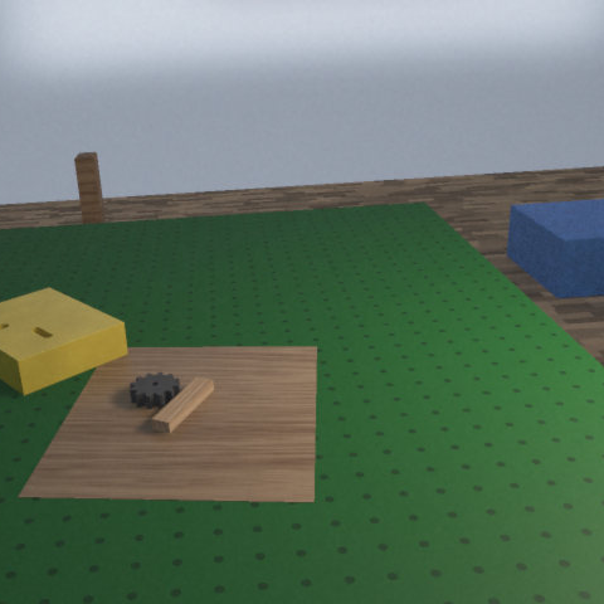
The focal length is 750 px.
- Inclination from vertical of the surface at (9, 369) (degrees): 0
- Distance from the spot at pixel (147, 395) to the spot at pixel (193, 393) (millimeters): 46
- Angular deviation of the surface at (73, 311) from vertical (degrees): 90
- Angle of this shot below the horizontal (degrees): 22
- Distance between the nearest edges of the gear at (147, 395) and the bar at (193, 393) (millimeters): 5
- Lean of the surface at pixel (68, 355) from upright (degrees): 0
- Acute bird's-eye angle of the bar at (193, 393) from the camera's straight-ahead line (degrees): 22
